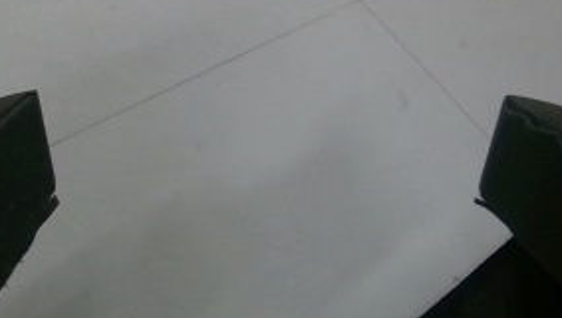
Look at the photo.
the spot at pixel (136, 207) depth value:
4.9 inches
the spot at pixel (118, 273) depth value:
4.6 inches
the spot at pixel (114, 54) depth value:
5.7 inches
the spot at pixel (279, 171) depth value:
5.6 inches
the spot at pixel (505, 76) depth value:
7.2 inches
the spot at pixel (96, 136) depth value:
5.2 inches
